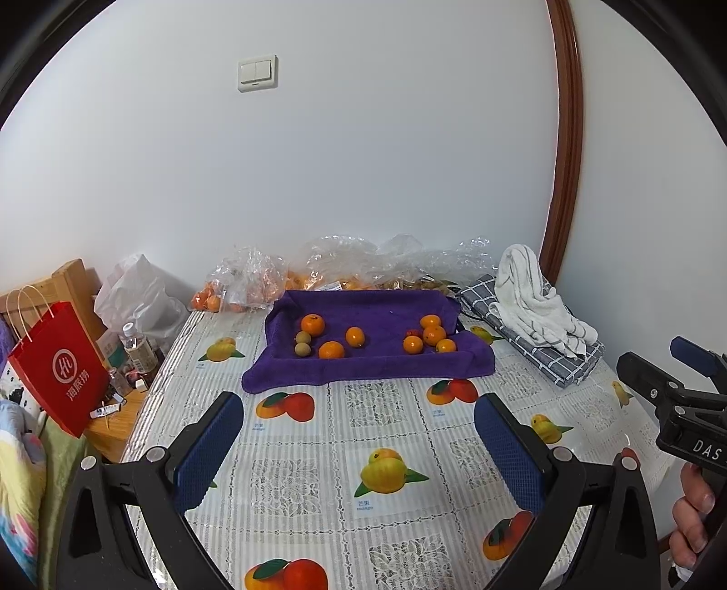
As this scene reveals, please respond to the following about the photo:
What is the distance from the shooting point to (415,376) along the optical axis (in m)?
0.42

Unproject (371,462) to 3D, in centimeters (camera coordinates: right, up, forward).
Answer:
(1.5, -17.5, 29.9)

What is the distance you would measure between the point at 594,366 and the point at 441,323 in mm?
356

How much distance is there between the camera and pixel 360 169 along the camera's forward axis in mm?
558

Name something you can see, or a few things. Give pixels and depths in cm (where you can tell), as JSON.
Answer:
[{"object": "purple towel", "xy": [364, 363], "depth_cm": 40.4}, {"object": "red paper bag", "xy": [59, 368]}, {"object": "tabletop", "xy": [318, 454], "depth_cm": 30.7}]

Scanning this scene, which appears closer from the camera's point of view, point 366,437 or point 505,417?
point 505,417

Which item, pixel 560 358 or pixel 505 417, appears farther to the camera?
pixel 560 358

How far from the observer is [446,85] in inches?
17.83

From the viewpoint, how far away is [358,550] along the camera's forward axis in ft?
0.68

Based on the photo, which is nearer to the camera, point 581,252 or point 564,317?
point 564,317

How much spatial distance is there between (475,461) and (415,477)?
7.9 cm

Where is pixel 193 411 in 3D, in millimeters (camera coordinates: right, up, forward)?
(-242, -140, 339)

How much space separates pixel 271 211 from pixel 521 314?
0.58 metres

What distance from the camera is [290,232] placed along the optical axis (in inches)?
24.39

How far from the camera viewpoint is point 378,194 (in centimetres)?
59.2

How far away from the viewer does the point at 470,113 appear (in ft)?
1.61

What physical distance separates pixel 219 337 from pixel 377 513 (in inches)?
16.09

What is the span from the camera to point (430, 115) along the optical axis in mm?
495
